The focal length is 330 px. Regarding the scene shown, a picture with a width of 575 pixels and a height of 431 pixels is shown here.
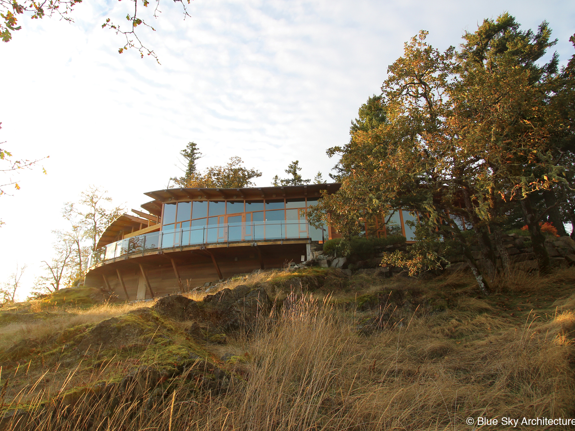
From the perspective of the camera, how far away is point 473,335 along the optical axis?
20.8 feet

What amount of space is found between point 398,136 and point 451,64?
2.79m

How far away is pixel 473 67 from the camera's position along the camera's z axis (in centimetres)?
1225

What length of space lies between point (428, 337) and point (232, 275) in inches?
451

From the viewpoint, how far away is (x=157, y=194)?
57.2 ft

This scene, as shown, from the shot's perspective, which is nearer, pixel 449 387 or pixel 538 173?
pixel 449 387

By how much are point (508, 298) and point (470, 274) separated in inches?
94.7

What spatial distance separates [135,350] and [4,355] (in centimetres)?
200

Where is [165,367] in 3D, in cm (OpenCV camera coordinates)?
(-147, 184, 394)

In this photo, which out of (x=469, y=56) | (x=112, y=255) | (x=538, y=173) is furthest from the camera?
(x=112, y=255)

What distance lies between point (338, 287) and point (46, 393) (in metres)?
8.12

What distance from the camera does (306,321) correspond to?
16.4 ft

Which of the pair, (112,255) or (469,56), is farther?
(112,255)

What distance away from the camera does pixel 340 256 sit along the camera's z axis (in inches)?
519

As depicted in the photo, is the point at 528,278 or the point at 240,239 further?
the point at 240,239

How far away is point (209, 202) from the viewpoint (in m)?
17.5

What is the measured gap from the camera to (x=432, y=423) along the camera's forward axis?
3336 millimetres

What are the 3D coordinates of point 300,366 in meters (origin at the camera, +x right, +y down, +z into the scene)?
(0.16, 1.90, 4.09)

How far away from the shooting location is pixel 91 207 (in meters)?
25.8

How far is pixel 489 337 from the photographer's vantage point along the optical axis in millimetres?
5775

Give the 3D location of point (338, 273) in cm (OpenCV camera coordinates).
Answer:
(182, 209, 1159)

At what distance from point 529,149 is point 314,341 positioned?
845 centimetres

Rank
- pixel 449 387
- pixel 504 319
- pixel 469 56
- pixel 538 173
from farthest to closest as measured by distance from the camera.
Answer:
pixel 469 56 → pixel 538 173 → pixel 504 319 → pixel 449 387
